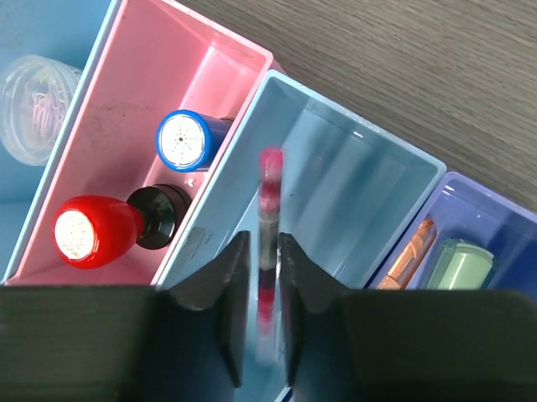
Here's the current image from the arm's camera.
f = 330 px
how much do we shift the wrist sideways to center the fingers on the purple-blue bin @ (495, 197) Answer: Estimate: 76 mm right.
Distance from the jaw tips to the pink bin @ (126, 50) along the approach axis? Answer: Something like 69 mm.
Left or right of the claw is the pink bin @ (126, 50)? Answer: Confirmed: left.
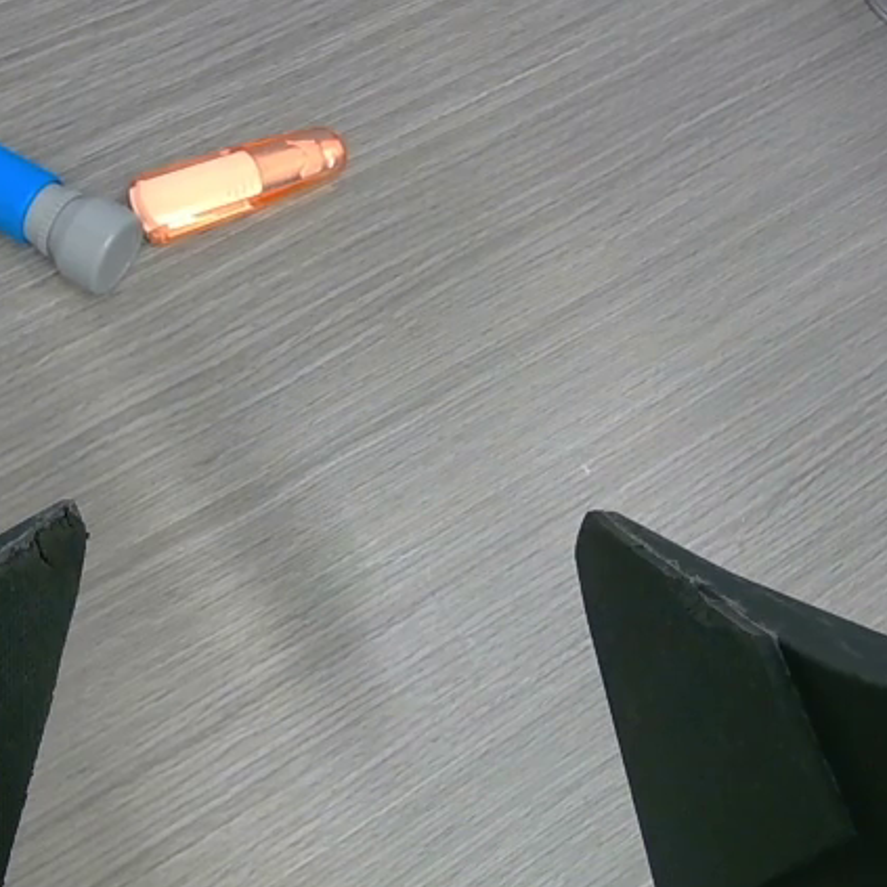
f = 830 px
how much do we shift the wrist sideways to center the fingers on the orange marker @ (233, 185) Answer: Estimate: 41 mm left.
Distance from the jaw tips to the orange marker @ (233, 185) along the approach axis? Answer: Something like 185 mm.
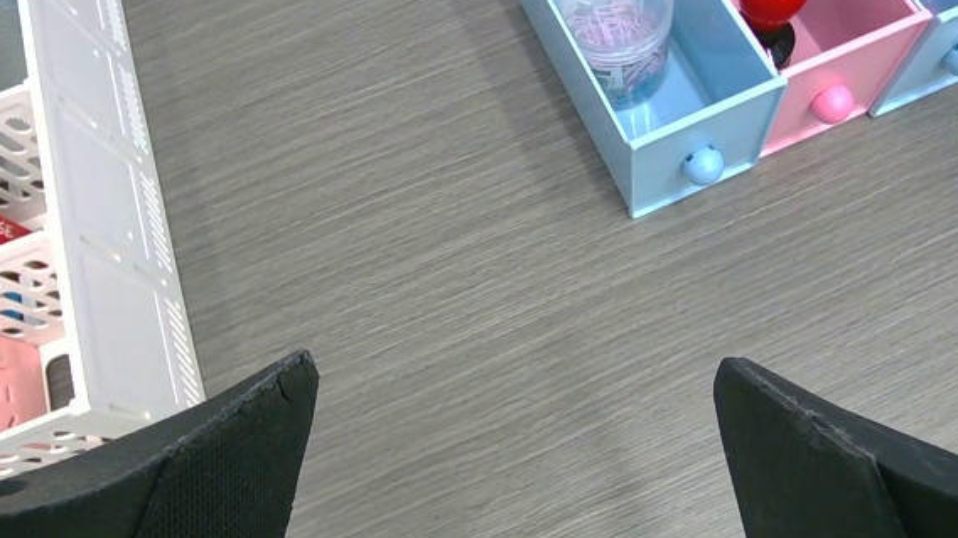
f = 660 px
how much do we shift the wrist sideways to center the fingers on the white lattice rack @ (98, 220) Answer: Estimate: 199 mm left.
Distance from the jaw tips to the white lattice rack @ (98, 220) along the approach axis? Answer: Something like 140 mm.
